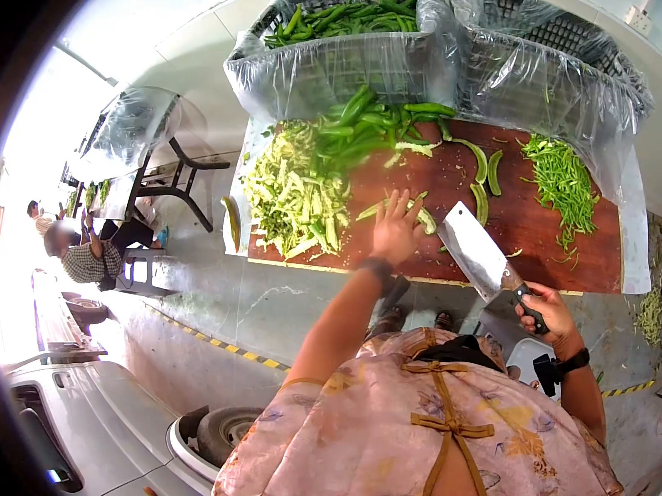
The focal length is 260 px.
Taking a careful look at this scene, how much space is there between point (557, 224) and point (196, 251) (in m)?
1.802

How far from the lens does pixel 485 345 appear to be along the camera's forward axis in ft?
1.233

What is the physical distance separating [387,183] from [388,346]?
341mm

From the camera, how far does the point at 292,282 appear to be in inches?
52.96

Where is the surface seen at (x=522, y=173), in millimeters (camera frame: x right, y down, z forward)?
(432, -184, 450)

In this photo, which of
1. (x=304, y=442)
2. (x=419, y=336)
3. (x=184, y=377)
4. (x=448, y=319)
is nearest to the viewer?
(x=304, y=442)

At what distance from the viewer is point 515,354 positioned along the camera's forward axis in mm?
595

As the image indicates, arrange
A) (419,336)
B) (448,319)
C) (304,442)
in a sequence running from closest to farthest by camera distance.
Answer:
(304,442) < (419,336) < (448,319)

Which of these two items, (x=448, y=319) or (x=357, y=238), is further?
(x=448, y=319)

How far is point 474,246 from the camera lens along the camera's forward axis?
0.411m

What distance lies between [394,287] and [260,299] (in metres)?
1.091

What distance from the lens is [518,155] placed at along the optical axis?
1.504 ft

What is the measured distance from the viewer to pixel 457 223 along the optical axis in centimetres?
43.7

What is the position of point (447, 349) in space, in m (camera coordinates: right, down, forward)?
(0.165, 0.149, 0.323)

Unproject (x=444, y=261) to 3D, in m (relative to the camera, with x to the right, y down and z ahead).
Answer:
(0.229, 0.027, 0.482)

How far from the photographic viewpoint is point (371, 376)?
0.783 feet

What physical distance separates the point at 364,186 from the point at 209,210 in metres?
1.369

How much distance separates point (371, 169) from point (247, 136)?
16.13 inches

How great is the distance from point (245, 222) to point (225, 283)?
949 millimetres

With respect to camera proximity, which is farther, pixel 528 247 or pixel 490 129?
pixel 490 129

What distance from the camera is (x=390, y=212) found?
1.642 feet

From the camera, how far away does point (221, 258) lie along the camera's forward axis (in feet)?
4.835

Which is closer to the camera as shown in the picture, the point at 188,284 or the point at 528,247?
the point at 528,247
